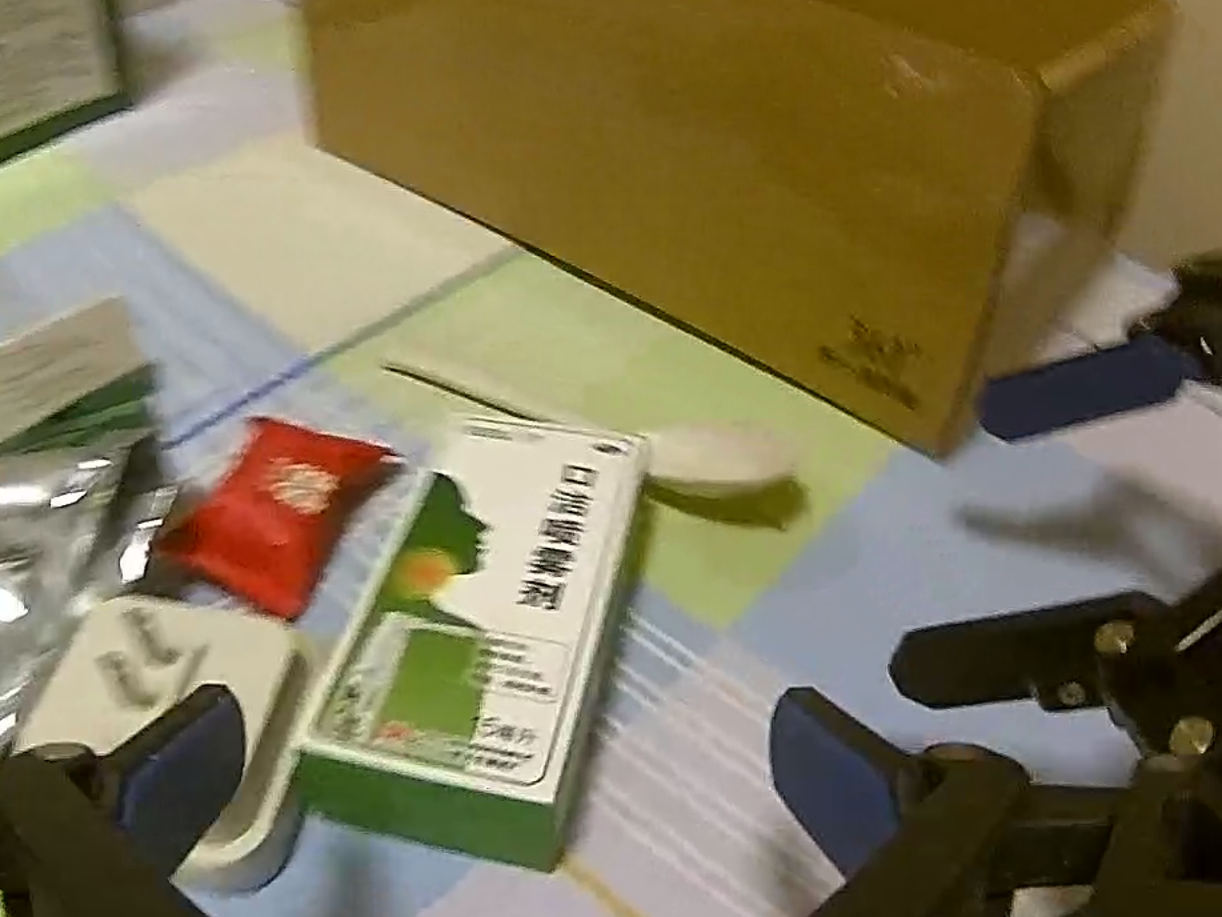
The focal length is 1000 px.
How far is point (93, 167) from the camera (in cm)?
46.2
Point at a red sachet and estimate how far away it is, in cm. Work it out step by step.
Location: (280, 496)
Endpoints: (226, 468), (337, 543)
Size in pixels = sqrt((337 - 226)^2 + (543 - 468)^2) = 134 px
Real size: about 3.8 cm
Distance = focal length * real size / size in pixels = 1000 * 3.8 / 134 = 28.4 cm
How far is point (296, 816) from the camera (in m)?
0.207
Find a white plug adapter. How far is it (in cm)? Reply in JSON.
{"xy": [231, 648], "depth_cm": 21.5}
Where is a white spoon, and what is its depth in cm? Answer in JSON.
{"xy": [713, 456], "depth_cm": 27.8}
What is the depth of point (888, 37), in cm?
23.4
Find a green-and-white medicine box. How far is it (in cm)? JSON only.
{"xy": [493, 636], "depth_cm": 21.3}
